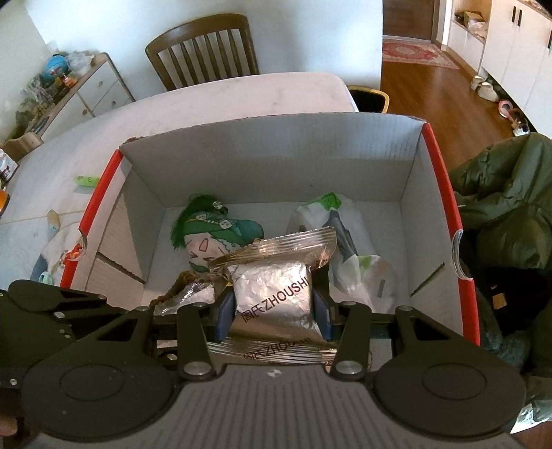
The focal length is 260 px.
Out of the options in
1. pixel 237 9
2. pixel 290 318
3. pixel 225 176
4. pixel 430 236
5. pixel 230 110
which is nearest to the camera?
pixel 290 318

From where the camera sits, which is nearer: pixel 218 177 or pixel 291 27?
pixel 218 177

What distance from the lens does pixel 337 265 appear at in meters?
0.171

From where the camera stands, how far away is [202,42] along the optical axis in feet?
2.715

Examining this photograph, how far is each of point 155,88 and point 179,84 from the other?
9.21 inches

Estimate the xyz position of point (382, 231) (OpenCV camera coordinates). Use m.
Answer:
(0.105, 0.001, 0.235)

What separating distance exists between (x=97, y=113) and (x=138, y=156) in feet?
3.468

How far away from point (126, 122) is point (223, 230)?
41.7cm

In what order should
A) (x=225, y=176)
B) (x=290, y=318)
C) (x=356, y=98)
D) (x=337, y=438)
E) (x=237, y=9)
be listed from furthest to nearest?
(x=356, y=98) → (x=237, y=9) → (x=225, y=176) → (x=290, y=318) → (x=337, y=438)

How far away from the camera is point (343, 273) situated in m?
0.168

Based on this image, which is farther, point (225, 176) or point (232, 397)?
point (225, 176)

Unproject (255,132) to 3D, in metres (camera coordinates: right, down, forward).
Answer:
(-0.015, -0.078, 0.196)

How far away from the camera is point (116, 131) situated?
441 millimetres

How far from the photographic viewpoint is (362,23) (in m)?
0.775

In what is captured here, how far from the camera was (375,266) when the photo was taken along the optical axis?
179 millimetres

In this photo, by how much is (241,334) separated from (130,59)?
4.556 feet

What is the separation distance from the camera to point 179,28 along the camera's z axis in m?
0.742

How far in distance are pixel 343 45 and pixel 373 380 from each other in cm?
122.4

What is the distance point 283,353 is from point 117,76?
145.4 cm

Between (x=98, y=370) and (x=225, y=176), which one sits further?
(x=225, y=176)

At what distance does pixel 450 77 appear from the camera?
1.505 metres

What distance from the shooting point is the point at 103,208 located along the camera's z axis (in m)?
0.196

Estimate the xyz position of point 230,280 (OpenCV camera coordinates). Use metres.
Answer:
(-0.025, 0.028, 0.141)
